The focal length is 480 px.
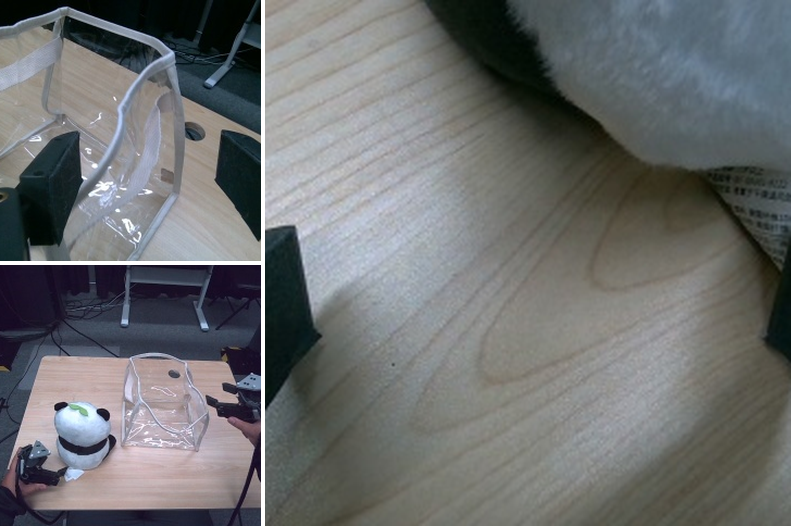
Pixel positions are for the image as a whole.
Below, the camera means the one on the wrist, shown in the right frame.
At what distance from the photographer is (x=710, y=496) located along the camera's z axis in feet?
0.279

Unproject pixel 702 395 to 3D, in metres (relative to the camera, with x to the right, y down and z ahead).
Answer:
(0.033, 0.025, 0.092)

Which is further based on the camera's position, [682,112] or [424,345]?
[424,345]

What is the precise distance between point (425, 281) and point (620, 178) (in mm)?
49

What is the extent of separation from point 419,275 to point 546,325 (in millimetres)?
28

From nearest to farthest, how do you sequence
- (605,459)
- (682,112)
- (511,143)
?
(682,112), (605,459), (511,143)

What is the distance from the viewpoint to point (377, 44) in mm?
122

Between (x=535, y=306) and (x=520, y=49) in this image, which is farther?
(x=535, y=306)

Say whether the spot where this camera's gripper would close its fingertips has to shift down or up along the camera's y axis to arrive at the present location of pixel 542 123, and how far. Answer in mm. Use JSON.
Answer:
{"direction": "up", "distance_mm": 29}

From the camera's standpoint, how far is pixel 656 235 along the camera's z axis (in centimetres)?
10.4

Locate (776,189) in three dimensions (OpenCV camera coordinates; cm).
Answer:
(4.6, -1.3, 8.9)

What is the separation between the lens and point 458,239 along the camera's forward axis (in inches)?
4.00

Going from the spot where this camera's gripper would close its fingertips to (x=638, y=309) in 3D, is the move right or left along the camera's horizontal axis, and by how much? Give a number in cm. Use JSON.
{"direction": "right", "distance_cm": 2.2}

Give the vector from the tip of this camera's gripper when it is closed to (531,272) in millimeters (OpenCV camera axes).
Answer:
(0, 7, -8)

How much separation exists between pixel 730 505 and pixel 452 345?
5.8 cm

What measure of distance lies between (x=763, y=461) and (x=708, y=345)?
23 millimetres

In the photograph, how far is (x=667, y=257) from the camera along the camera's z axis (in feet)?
0.336

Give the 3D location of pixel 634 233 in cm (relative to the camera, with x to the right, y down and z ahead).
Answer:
(2.3, -0.6, 10.4)

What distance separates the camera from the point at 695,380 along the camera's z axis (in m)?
0.093

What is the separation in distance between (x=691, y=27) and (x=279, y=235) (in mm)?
67

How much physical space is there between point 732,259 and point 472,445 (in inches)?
2.60

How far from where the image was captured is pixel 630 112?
0.070m

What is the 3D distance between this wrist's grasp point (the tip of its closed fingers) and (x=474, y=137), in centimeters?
2.9

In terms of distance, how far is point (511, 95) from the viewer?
0.384 feet

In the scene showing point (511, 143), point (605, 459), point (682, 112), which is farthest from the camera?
point (511, 143)

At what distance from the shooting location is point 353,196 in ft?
0.343
